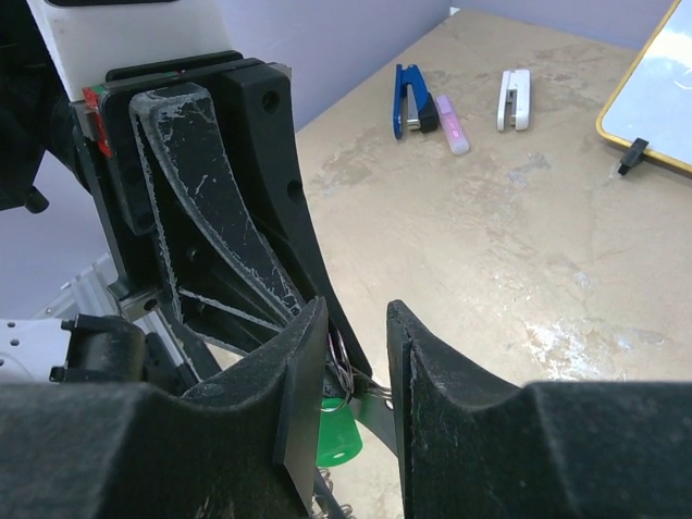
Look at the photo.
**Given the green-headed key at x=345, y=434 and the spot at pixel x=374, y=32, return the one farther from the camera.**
spot at pixel x=374, y=32

